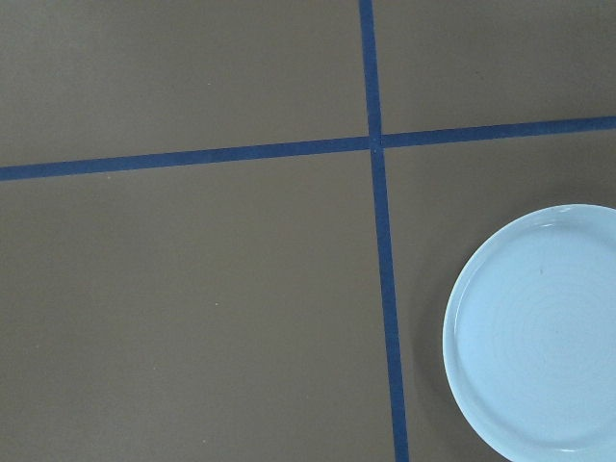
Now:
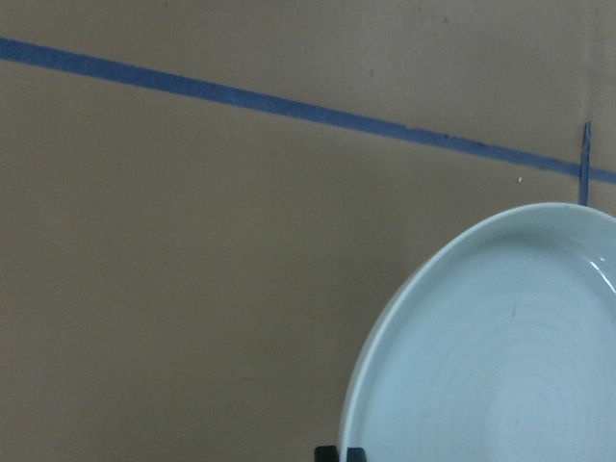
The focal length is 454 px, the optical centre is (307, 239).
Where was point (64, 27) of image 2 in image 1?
[425, 120]
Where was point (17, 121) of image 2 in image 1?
[410, 187]
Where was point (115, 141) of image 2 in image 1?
[468, 186]
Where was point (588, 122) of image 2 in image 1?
out of view
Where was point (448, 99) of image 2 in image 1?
out of view
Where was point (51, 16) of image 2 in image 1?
[417, 115]
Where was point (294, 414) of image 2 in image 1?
out of view
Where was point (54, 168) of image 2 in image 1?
[434, 212]
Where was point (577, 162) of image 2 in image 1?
out of view
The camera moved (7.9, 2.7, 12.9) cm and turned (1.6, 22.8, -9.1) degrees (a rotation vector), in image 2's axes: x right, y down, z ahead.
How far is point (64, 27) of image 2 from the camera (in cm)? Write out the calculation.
In image 1: (425, 120)
Lens distortion: small
Corrected for the turn = (425, 120) rotated by (-1.6, -22.8, 9.1) degrees = (258, 142)
Shift in x = 258 - 64 = 194 px
Pixels from centre = 258 - 307 = -49 px
Depth = (focal length * move right - pixels from centre * move ahead) / shift = (454 * 7.9 - (-49) * 12.9) / 194 = (3586.6 - (-632.1)) / 194 = 4218.7 / 194 = 21.7 cm
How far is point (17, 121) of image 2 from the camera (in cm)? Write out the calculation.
In image 1: (410, 187)
Lens distortion: small
Corrected for the turn = (410, 187) rotated by (-1.6, -22.8, 9.1) degrees = (233, 203)
Shift in x = 233 - 17 = 216 px
Pixels from centre = 233 - 307 = -74 px
Depth = (focal length * move right - pixels from centre * move ahead) / shift = (454 * 7.9 - (-74) * 12.9) / 216 = (3586.6 - (-954.6)) / 216 = 4541.2 / 216 = 21.0 cm
